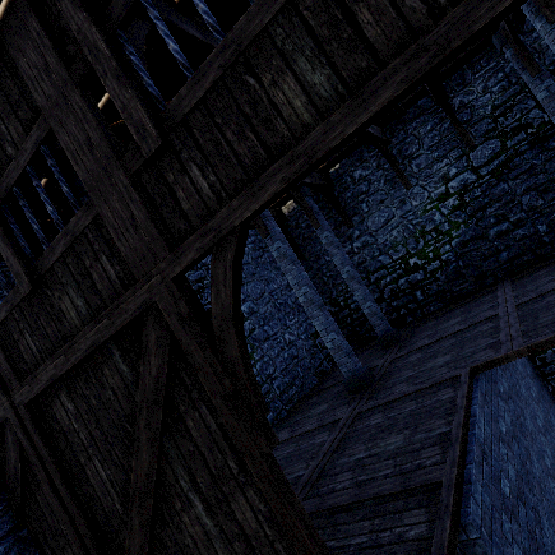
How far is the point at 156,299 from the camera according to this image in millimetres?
3378

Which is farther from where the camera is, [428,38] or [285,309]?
[285,309]

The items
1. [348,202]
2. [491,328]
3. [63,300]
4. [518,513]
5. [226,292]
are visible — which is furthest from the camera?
[348,202]

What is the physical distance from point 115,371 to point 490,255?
39.7ft

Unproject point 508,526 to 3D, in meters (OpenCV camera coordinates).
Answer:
(2.43, 2.64, 4.34)

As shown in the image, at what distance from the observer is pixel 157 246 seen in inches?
130

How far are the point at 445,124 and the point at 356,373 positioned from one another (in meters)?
8.43

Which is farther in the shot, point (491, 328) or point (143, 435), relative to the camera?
point (491, 328)

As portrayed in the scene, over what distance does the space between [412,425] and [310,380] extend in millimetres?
6912

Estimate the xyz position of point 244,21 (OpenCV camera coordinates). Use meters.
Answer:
(-0.22, -1.63, 2.68)

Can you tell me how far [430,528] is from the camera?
364 centimetres

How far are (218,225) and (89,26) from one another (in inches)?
72.3

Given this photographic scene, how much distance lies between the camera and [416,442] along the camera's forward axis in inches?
213

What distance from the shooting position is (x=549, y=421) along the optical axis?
981 centimetres

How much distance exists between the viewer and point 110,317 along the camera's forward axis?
3673 mm

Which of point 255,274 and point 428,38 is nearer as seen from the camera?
point 428,38

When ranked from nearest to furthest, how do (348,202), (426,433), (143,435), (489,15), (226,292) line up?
(489,15), (226,292), (143,435), (426,433), (348,202)

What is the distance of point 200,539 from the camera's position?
3.76m

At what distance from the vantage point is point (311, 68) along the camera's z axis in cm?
255

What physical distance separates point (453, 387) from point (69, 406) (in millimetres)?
5548

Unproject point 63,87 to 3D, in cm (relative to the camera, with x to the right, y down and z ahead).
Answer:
(-184, -162, 347)

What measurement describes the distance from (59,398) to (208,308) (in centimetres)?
637

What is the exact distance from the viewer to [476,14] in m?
2.12
